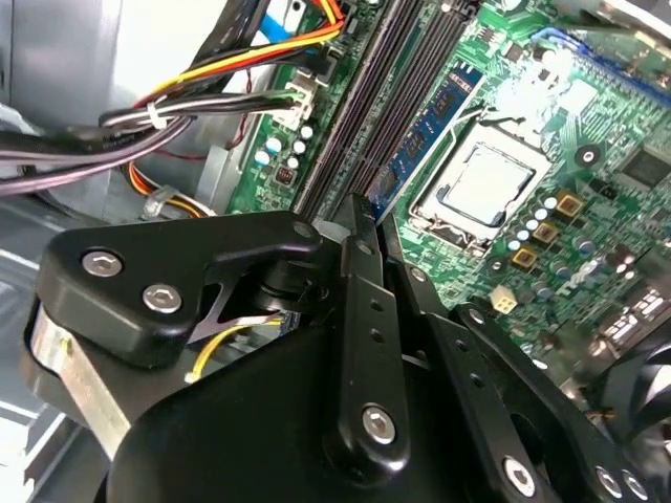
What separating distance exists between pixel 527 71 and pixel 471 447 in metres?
0.18

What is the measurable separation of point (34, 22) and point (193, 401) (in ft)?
0.82

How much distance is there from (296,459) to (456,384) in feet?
0.12

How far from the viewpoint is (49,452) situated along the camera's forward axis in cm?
17.7

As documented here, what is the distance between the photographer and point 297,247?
0.11 metres

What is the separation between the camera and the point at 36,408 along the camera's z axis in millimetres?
126

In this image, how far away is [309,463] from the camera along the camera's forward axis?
2.42 inches

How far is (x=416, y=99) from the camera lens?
198mm

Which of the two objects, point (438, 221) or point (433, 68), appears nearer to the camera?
point (433, 68)

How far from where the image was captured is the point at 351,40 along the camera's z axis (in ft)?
0.63

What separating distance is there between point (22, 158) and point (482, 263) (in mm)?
225

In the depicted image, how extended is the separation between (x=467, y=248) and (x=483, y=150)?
59 millimetres

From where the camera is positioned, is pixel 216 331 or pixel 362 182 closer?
pixel 216 331

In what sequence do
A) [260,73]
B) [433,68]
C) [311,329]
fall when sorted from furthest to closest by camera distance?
1. [260,73]
2. [433,68]
3. [311,329]

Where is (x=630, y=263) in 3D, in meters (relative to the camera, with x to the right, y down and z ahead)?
(0.170, 0.009, 0.236)

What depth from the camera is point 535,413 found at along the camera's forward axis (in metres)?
0.10

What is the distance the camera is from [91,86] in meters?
0.23

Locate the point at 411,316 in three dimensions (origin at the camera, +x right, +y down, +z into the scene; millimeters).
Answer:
(20, 18, 110)

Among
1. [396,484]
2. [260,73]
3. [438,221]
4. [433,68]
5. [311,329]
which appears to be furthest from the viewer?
[438,221]

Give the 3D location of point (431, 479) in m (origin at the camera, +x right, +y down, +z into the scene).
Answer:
(0.016, 0.038, 0.067)

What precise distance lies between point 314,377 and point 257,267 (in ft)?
0.14

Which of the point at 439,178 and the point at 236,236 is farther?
the point at 439,178

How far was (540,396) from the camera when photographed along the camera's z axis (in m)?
0.10
